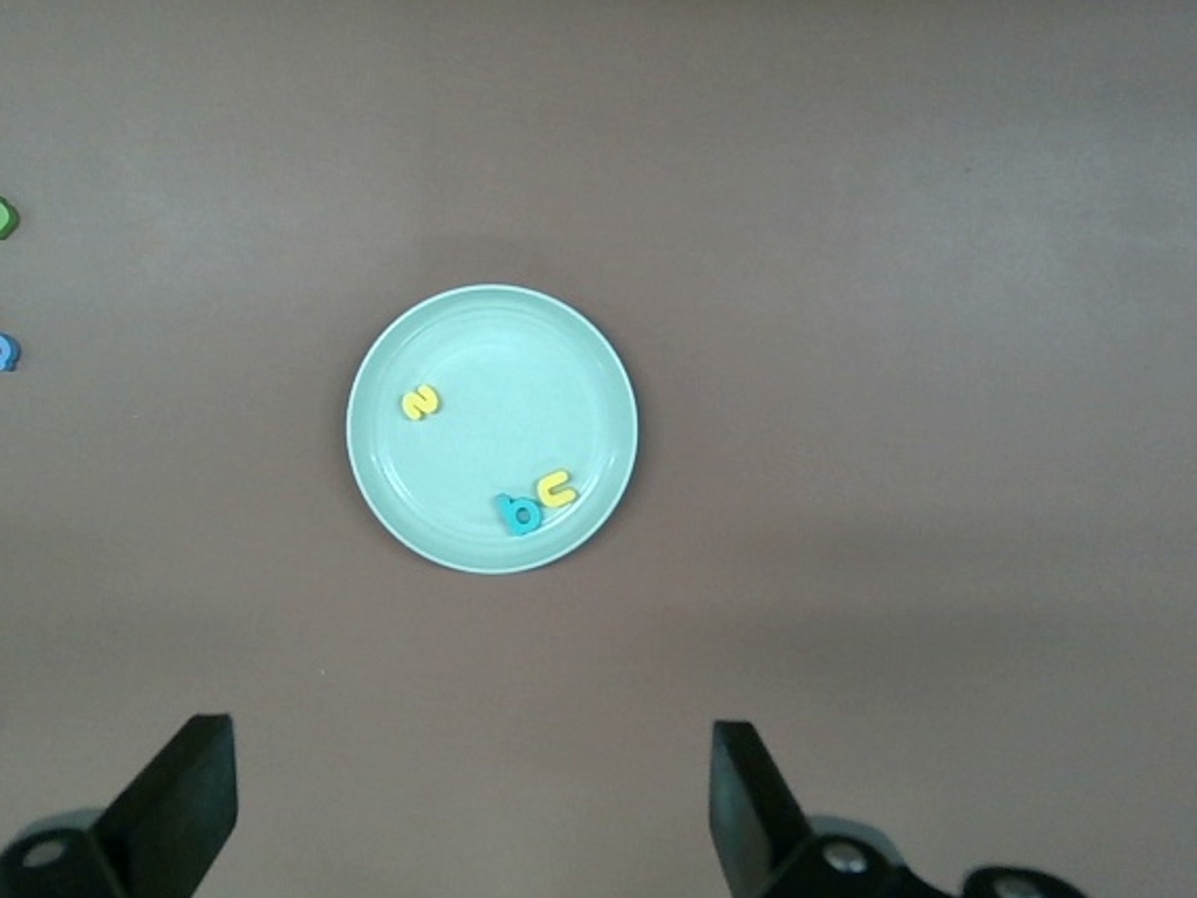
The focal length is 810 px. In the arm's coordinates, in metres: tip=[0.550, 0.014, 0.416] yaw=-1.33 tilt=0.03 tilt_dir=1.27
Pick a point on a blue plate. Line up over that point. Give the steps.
Blue plate: pixel (531, 383)
Where the gripper would land: (526, 468)
Offset right in the picture ≈ 0.005 m
Offset up in the picture ≈ 0.061 m
Picture right, in the arm's axes = (cos(yaw), sin(yaw)) = (cos(-1.33), sin(-1.33)) = (0.238, -0.971)
Picture up, in the arm's axes = (-sin(yaw), cos(yaw)) = (0.971, 0.238)
Move = offset right × picture right + offset up × picture up = 0.005 × (0.238, -0.971) + 0.061 × (0.971, 0.238) = (0.060, 0.010) m
Target = tip + move = (0.550, 0.014) + (0.060, 0.010) = (0.610, 0.024) m
Length of the move = √(0.060² + 0.010²) = 0.061 m
Lined up before the move (within 0.02 m)? 0.061 ≥ 0.02, so no
